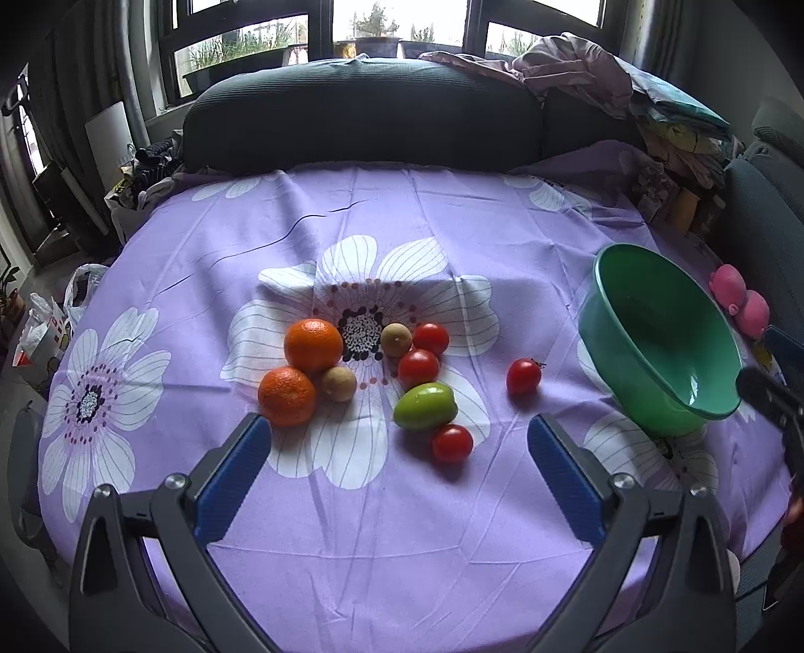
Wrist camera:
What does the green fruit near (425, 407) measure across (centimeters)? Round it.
3 cm
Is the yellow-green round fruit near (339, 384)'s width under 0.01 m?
no
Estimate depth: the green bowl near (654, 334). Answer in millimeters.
274 mm
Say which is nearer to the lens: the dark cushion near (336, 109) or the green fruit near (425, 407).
the green fruit
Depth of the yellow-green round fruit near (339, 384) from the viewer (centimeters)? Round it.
22 cm
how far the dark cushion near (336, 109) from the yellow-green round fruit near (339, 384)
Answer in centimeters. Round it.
51 cm
